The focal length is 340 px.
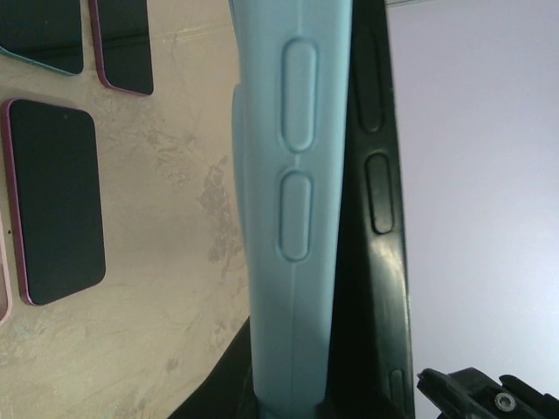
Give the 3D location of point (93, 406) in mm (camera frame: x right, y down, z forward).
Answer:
(-163, 170, 293)

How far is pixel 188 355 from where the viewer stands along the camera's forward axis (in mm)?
440

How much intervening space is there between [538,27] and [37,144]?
805 mm

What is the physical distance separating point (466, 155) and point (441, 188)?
78 mm

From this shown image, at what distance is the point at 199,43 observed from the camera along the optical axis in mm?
481

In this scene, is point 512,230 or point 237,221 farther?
point 512,230

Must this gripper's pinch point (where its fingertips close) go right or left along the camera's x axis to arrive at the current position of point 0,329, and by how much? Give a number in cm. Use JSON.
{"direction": "left", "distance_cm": 18.6}

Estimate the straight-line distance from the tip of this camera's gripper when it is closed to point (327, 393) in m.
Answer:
0.041

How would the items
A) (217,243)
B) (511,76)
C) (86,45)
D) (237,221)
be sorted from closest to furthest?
(86,45) < (217,243) < (237,221) < (511,76)

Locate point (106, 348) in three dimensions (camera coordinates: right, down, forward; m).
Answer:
(-0.159, 0.126, 0.308)

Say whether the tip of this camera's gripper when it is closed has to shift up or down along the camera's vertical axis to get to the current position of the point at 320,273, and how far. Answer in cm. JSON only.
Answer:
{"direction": "up", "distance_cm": 2.5}

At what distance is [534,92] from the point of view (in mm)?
631

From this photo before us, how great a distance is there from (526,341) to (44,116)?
835 millimetres

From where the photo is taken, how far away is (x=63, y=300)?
26.7 centimetres

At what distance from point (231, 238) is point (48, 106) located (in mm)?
360

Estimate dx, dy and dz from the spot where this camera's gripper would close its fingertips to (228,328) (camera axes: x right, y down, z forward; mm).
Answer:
(-87, 159, 462)

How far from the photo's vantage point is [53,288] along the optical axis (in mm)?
251

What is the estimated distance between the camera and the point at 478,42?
0.650 metres

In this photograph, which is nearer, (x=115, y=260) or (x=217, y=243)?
(x=115, y=260)

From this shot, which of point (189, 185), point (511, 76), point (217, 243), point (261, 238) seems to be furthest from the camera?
point (511, 76)

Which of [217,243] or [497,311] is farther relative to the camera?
[497,311]

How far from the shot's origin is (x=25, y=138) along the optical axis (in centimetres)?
23.2

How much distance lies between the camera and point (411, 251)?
70.7 cm

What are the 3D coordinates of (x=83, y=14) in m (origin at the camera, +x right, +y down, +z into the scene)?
(-0.169, -0.168, 0.289)

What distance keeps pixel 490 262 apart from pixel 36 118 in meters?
0.747

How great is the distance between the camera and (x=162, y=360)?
0.386 metres

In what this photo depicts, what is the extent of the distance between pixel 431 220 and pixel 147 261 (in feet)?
1.834
